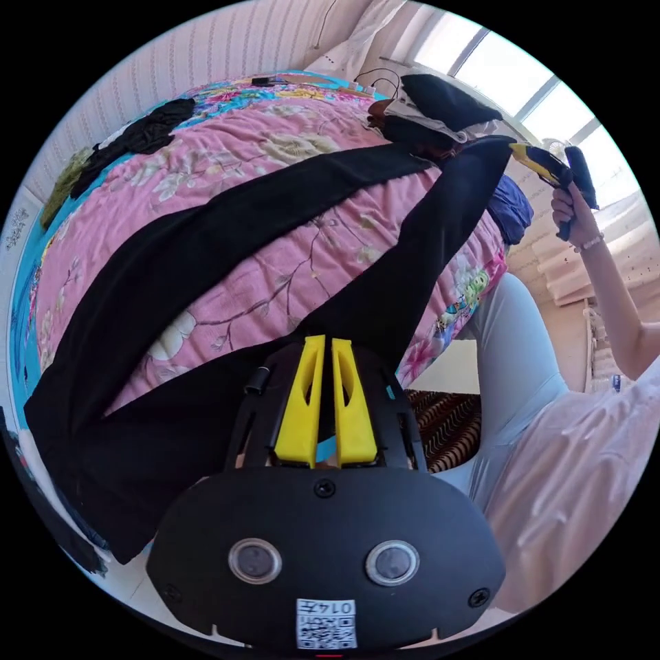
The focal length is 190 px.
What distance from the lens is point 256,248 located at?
230 millimetres

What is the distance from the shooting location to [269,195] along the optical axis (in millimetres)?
248

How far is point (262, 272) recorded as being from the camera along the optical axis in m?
0.23

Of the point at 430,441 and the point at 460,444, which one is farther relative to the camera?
the point at 430,441

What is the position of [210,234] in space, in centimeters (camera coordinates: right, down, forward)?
(-17.0, -14.3, 21.7)

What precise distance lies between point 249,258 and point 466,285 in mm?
385

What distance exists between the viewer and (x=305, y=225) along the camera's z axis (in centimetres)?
25.5

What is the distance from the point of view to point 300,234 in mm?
251

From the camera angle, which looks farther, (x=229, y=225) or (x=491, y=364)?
(x=491, y=364)

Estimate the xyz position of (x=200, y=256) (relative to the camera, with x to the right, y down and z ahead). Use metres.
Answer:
(-0.173, -0.106, 0.208)

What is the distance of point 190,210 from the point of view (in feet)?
0.70

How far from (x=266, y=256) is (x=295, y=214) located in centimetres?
8.4

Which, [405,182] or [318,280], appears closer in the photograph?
[318,280]

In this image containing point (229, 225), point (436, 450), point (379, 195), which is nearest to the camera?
point (229, 225)

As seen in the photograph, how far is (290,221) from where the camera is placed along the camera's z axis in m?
0.25

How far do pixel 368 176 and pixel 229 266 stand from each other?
0.957ft

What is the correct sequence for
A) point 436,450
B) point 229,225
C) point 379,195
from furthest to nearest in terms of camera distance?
point 436,450
point 379,195
point 229,225

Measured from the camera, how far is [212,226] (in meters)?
0.22

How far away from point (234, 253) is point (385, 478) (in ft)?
0.89

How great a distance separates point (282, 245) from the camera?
242 millimetres

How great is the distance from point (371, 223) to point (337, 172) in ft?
0.40

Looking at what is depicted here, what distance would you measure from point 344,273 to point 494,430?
0.39 metres

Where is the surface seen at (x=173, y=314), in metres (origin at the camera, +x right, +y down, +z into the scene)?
(-0.190, -0.027, 0.186)
